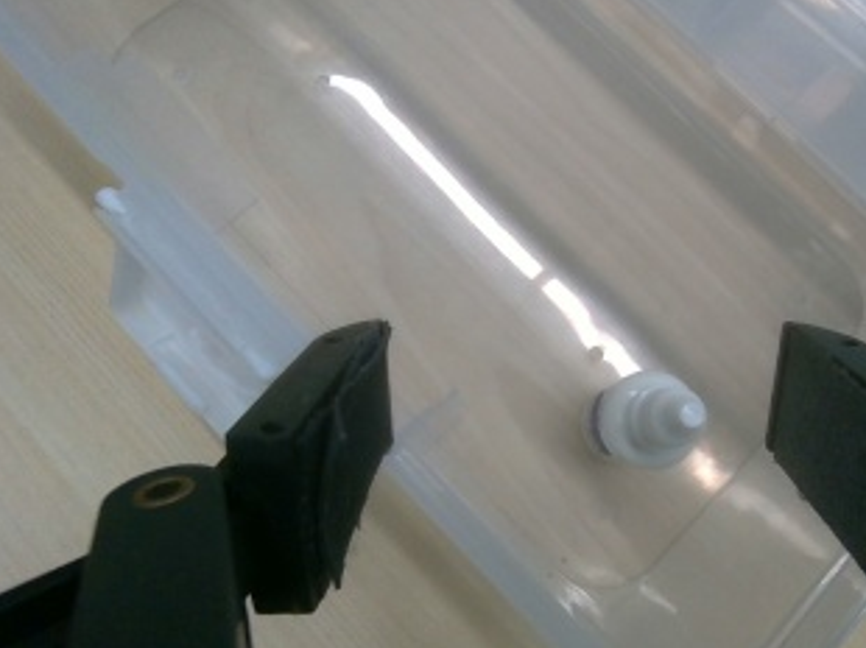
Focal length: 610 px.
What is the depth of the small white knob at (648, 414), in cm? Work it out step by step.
Physical size ≈ 2.8 cm
Edges: (648, 372), (648, 467)
Apparent size = 467 − 372 = 95 px
Depth = focal length × physical size / apparent size = 610 × 2.8 / 95 = 18.0 cm
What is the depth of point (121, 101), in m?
0.25
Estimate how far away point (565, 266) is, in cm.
25.2
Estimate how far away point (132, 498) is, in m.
0.06
